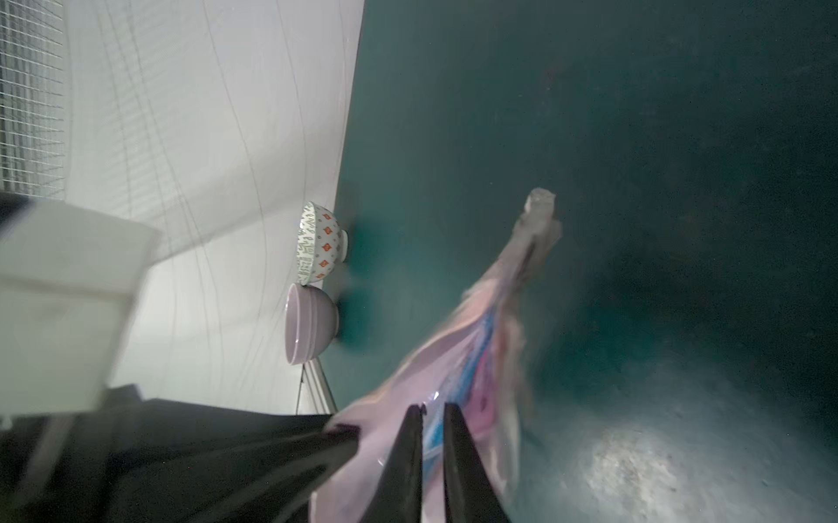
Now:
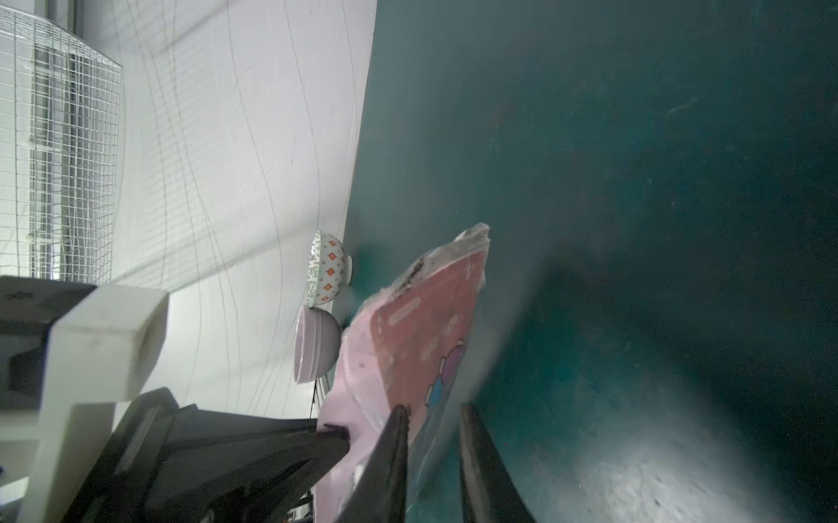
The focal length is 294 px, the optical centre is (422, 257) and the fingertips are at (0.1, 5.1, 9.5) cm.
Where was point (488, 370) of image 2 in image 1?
[542, 355]
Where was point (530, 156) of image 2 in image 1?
[595, 122]
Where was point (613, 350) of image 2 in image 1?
[709, 329]
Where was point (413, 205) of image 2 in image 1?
[428, 176]
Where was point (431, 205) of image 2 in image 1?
[453, 176]
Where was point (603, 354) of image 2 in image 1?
[694, 333]
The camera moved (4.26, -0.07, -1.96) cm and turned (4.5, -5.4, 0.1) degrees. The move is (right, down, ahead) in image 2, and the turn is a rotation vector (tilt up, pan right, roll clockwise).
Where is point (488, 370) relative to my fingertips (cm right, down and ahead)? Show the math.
Same point in image 1: (542, 355)
Lens distortion: small
Without the rotation = (542, 355) rotated by (-4.5, 5.4, -0.1) degrees = (580, 386)
Parallax in x = 580 - 488 = 92 px
Pixels from centre = 580 - 422 = 158 px
Depth = (focal length · move right - pixels from centre · move ahead) / parallax = (294 · 4.26 - 158 · (-1.96)) / 92 = (1252.44 - (-309.68)) / 92 = 1562.12 / 92 = 17.0 cm
Right of the camera ≈ 3.8 cm
Down from the camera ≈ 6.1 cm
Offset = (right, down, depth) - fingertips = (3.8, 6.1, 17.0) - (0.1, 5.1, 9.5) = (3.7, 1.0, 7.5) cm
Is that point where the fingertips would close? no
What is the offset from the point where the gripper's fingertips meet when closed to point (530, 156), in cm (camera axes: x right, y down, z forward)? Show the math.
Same point in image 1: (595, 122)
Lens distortion: small
Without the rotation = (595, 122) rotated by (-4.5, 5.4, -0.1) degrees = (628, 141)
Parallax in x = 628 - 530 = 98 px
Pixels from centre = 628 - 422 = 206 px
Depth = (focal length · move right - pixels from centre · move ahead) / parallax = (294 · 4.26 - 206 · (-1.96)) / 98 = (1252.44 - (-403.76)) / 98 = 1656.2 / 98 = 16.9 cm
Right of the camera ≈ 6.2 cm
Down from the camera ≈ -5.4 cm
Offset = (right, down, depth) - fingertips = (6.2, -5.4, 16.9) - (0.1, 5.1, 9.5) = (6.1, -10.5, 7.4) cm
Is that point where the fingertips would close? no
